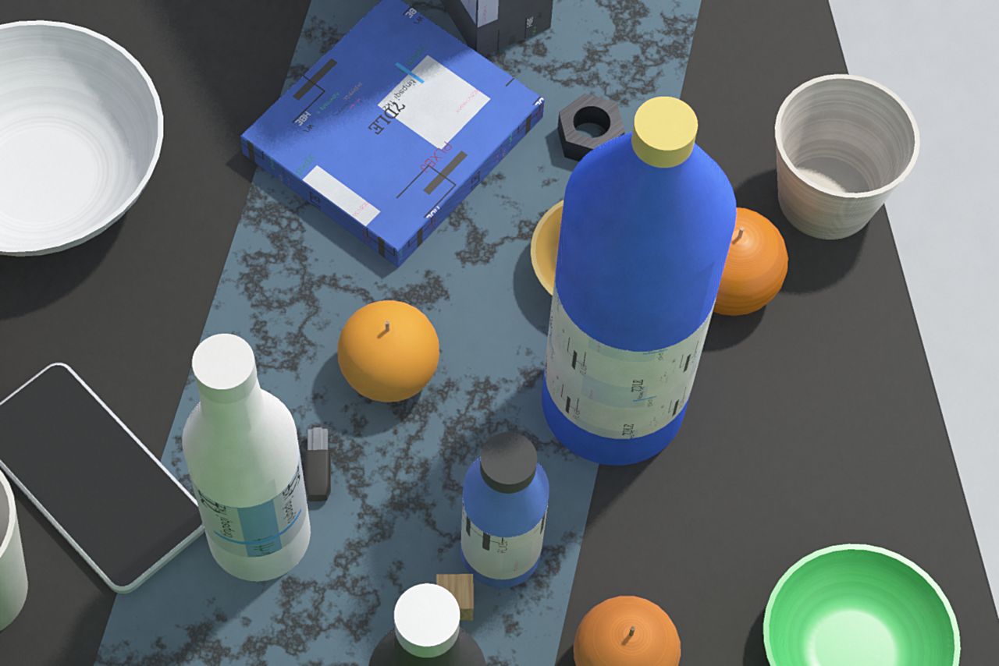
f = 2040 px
I'd like to know which is nearer the camera: the spot at (969, 106) or the bottle at (504, 511). Answer in a sentence.
Looking at the spot at (969, 106) and the bottle at (504, 511), what sits nearer the lens is the bottle at (504, 511).
In three-dimensional space, how far apart are the cup at (841, 153) and the bottle at (504, 511)? Answer in a sentence.
The bottle at (504, 511) lies at a distance from the cup at (841, 153) of about 37.8 centimeters.
Tell me how far into the scene the phone at (94, 479) sits, measured from the camera. Answer in a sentence.
The phone at (94, 479) appears at a camera distance of 119.9 centimeters.
